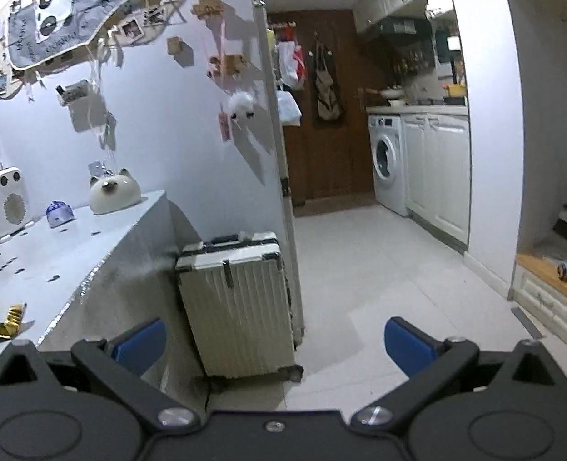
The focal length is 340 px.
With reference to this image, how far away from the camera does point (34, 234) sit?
2.858 ft

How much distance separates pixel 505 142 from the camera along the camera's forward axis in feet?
4.189

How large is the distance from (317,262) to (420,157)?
1.038 meters

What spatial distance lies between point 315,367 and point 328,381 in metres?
0.097

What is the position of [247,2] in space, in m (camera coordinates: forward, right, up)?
(0.972, -0.121, 0.788)

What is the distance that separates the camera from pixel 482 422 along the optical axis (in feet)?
0.157

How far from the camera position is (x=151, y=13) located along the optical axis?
941 mm

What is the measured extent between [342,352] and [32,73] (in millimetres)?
1697

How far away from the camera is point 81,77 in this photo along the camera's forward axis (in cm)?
98.0

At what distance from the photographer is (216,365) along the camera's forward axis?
1.147m

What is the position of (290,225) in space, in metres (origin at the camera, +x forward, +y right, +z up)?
(1.284, 0.027, 0.020)

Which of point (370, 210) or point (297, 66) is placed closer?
point (297, 66)

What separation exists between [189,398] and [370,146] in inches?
115.56

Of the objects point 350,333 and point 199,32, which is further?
point 350,333

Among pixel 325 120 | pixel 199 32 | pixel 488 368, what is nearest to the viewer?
pixel 488 368

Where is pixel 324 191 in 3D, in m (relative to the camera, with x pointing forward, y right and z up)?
(3.369, 0.413, 0.395)

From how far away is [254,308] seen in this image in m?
1.081

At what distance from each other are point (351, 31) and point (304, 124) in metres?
1.109

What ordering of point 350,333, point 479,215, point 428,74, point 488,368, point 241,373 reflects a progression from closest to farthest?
point 488,368
point 241,373
point 350,333
point 479,215
point 428,74

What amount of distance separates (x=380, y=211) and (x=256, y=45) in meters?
2.185

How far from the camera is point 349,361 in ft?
4.150

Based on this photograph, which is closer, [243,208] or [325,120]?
[243,208]

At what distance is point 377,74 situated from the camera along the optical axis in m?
3.054
